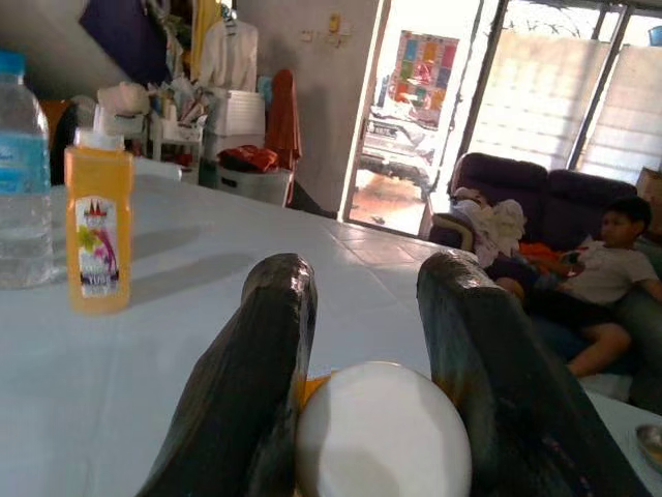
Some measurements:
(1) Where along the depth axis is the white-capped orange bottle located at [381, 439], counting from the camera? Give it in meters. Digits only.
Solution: 0.063
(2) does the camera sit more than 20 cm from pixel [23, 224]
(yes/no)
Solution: yes
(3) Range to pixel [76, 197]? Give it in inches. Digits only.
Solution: 13.9
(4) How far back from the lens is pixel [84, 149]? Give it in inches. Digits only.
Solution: 13.7
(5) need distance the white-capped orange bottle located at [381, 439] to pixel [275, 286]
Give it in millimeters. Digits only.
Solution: 31
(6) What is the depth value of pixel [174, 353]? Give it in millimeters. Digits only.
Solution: 355
